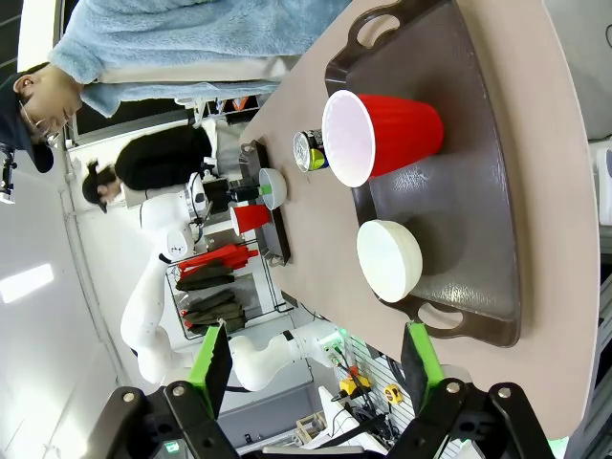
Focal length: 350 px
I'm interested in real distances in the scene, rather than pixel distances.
What is the Euclidean distance between the spot at (362, 190) and the spot at (480, 76)?

I get 28.1 cm.

What is the Euclidean distance between the spot at (357, 429) and the spot at (39, 189)?

I get 378.0 cm.

What is the Euclidean distance between the spot at (360, 312) and the spot at (27, 280)?

I get 308.5 cm.

please estimate depth for the spot at (27, 280)

Roughly 234.4 cm.

Determine whether the spot at (91, 288) is positioned farther from the camera than the spot at (362, 190). (yes/no)

yes

What is the depth value of the spot at (360, 312)?

That's 69.1 cm.

Where along the depth axis is the spot at (357, 429), counting from the camera?

Roughly 97.9 cm from the viewpoint.

